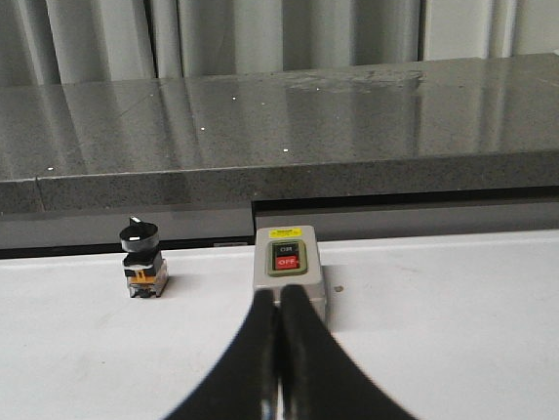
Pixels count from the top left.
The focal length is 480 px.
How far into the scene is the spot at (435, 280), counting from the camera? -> 46.3 centimetres
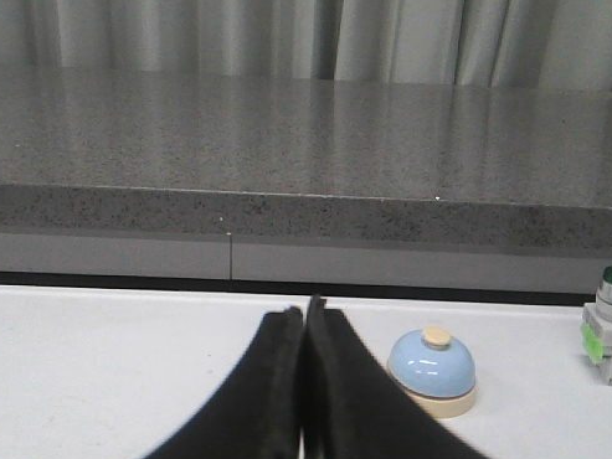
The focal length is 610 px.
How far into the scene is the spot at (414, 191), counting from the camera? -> 52.7 centimetres
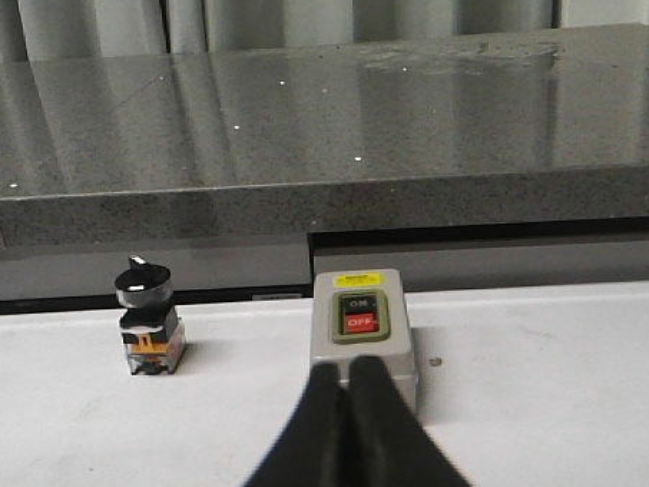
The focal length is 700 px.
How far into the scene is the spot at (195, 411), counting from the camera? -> 43.1 centimetres
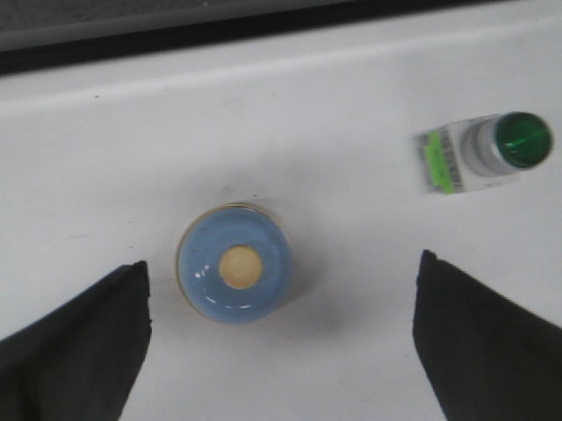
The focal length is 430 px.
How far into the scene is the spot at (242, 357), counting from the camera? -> 24.0 centimetres
